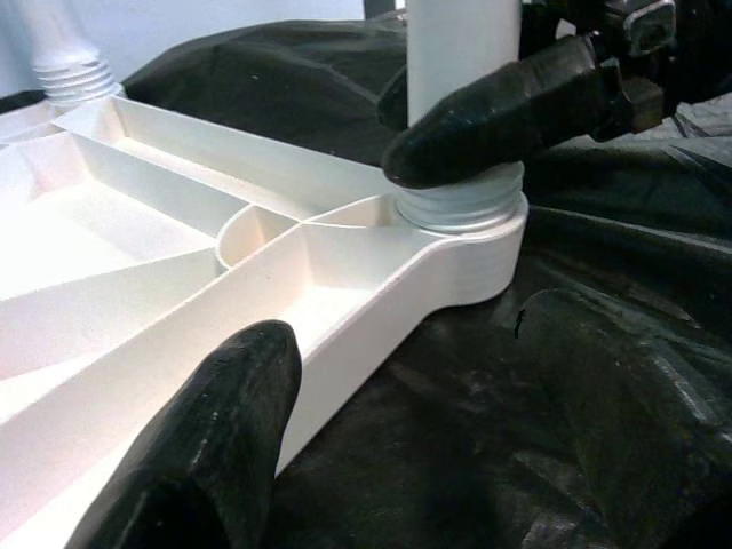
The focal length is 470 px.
Query: From the camera's point of view, which is nearer: the spot at pixel (255, 114) or the spot at pixel (586, 183)?
Result: spot at pixel (586, 183)
Query: Camera distance of the spot at pixel (184, 309), in metres? Digits only.
Result: 0.151
Query: At what distance from the camera does the spot at pixel (100, 216) appear, in metres? Digits only.
Result: 0.245
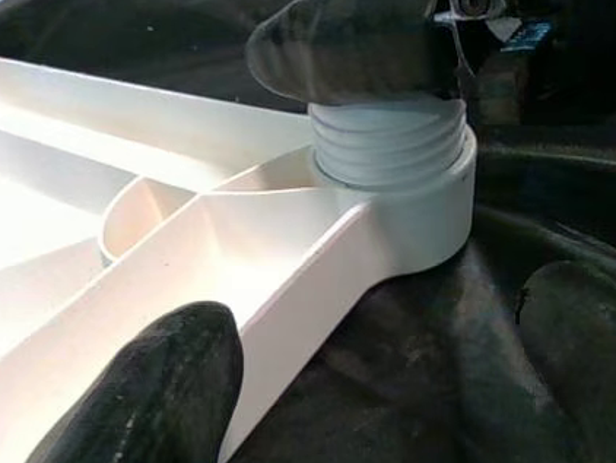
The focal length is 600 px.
Query: From the camera's point of view, which is nearer: the spot at pixel (292, 154) or the spot at pixel (113, 111)?
Result: spot at pixel (292, 154)
Query: Camera distance of the spot at pixel (425, 403), in metres? Digits only.
Result: 0.152
Query: At what distance from the camera does the spot at pixel (316, 98) appear, in metres? Digits only.
Result: 0.162
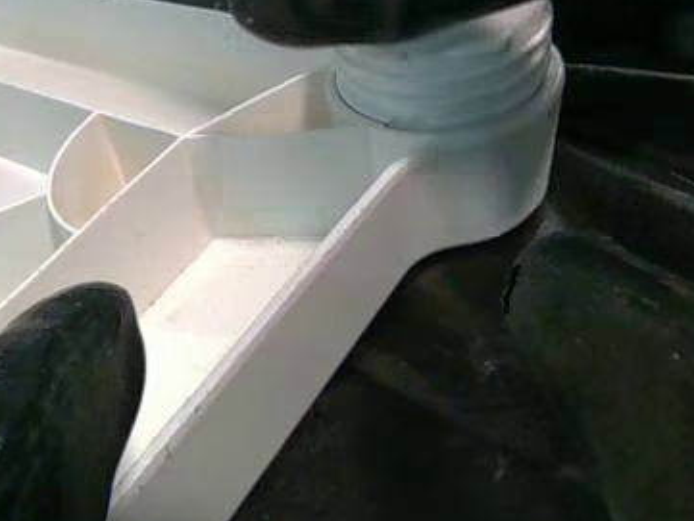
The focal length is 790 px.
Query: From the camera's point of view, which is nearer: the spot at pixel (266, 337) or the spot at pixel (656, 479)?
Result: spot at pixel (656, 479)
Query: Camera distance of the spot at pixel (619, 260), in metres? Digits only.
Result: 0.089
Query: At what distance from the camera does the spot at pixel (431, 158) appear, in metres? Digits only.
Result: 0.174
